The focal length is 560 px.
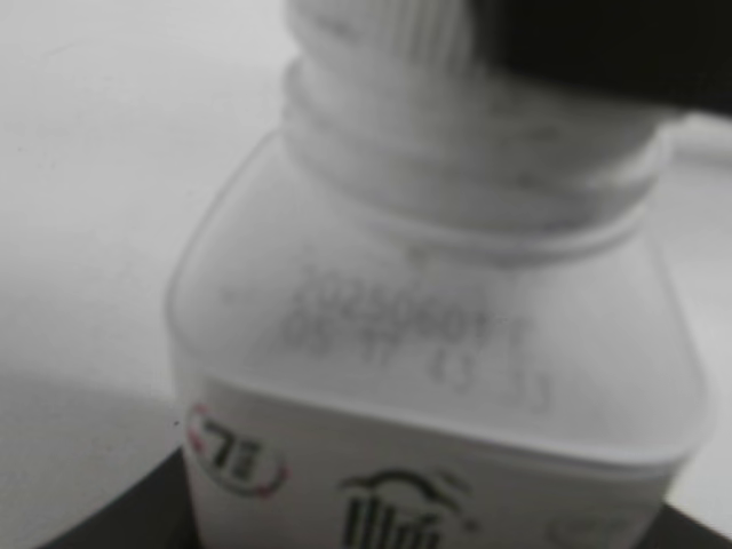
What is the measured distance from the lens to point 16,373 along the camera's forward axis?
155 millimetres

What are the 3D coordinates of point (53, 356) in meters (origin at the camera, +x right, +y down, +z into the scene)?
(-0.090, 0.028, 0.161)

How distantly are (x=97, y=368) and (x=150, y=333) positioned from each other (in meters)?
0.02

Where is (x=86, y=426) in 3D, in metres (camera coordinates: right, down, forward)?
(-0.074, 0.044, 0.148)

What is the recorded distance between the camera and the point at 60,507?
0.438ft

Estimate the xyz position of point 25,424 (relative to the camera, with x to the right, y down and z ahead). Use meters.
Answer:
(-0.088, 0.043, 0.146)

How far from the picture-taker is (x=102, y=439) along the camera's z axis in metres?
0.15

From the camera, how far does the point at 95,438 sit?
147 mm

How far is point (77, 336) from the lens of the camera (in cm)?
16.7

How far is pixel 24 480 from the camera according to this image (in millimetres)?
136

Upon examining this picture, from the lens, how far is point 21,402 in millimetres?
150

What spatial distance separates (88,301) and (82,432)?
45 mm

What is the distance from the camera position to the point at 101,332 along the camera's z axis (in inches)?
6.66

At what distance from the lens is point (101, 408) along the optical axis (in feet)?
0.50
